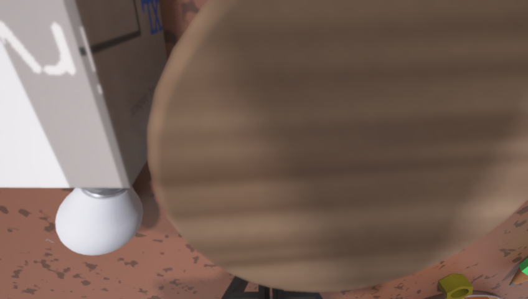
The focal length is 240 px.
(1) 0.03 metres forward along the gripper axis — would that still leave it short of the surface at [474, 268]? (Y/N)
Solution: N
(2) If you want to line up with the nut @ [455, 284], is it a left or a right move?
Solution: right
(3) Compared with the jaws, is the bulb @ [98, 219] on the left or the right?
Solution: left
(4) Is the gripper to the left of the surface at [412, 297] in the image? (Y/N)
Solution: Y
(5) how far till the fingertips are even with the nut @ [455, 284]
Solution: roughly 0.6 centimetres
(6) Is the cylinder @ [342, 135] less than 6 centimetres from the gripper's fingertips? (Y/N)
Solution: N
